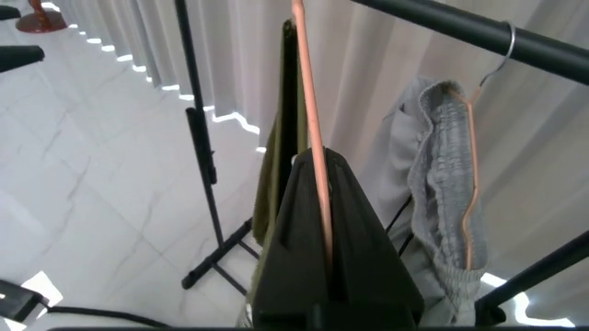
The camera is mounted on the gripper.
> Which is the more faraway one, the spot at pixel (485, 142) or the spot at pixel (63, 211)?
The spot at pixel (63, 211).
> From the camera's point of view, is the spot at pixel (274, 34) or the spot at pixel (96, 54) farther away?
The spot at pixel (96, 54).
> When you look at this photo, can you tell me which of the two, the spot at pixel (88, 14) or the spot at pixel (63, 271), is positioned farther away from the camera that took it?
The spot at pixel (88, 14).
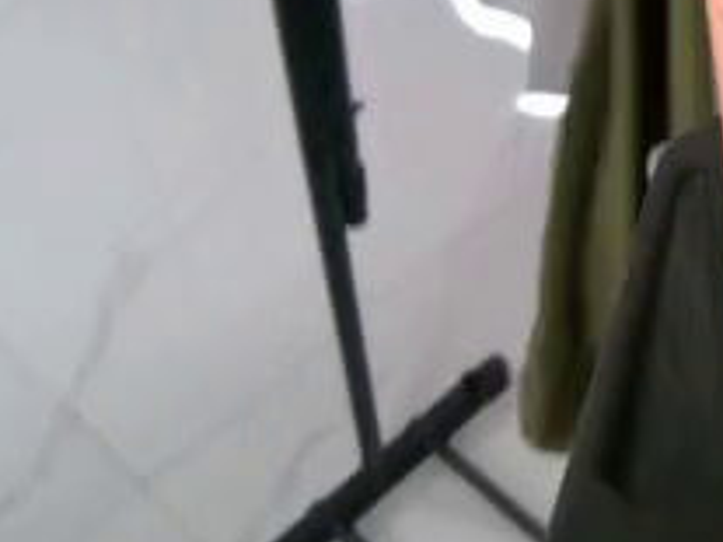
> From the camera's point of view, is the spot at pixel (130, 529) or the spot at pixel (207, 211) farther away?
The spot at pixel (207, 211).
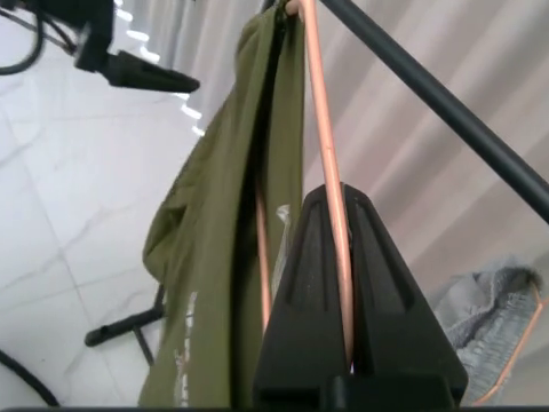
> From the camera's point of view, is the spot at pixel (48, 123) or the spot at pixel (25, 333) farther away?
The spot at pixel (48, 123).
